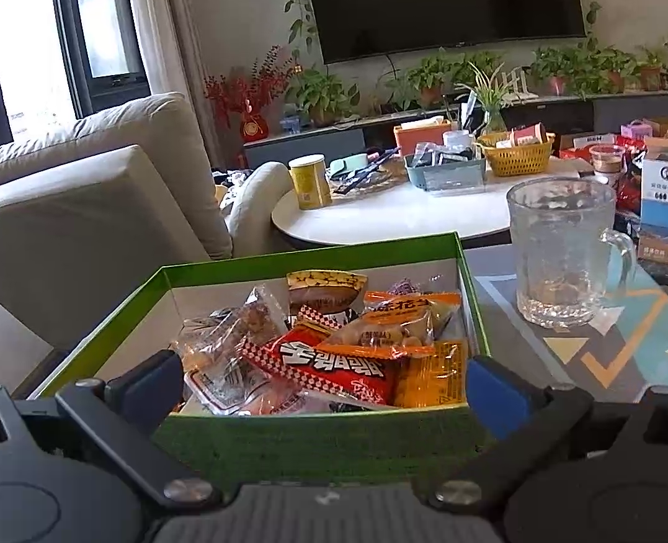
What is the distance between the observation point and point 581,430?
0.08m

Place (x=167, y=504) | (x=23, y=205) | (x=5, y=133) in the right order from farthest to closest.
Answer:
(x=5, y=133) > (x=23, y=205) > (x=167, y=504)

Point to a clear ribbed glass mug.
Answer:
(565,257)

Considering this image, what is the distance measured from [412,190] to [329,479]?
2.982 ft

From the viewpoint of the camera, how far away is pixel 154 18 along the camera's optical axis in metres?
2.01

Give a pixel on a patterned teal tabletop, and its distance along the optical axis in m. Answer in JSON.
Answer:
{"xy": [649, 362], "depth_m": 0.261}

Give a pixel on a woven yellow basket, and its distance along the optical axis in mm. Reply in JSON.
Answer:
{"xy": [516, 154], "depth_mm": 982}

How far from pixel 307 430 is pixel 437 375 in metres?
0.09

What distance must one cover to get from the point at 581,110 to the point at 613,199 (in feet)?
7.89

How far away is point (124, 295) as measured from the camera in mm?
803

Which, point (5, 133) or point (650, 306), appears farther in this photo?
point (5, 133)

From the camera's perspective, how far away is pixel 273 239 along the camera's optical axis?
105.8 centimetres

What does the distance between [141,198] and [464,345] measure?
524mm

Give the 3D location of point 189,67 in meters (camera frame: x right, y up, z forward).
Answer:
(-0.804, 1.129, 2.303)

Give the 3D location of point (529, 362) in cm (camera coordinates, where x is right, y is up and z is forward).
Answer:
(13.8, -6.5, 30.0)

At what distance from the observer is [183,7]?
85.60 inches

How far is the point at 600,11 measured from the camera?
2075 millimetres

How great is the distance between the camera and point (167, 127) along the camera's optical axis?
2.243 ft

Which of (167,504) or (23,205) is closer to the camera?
(167,504)

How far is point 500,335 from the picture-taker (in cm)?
33.6
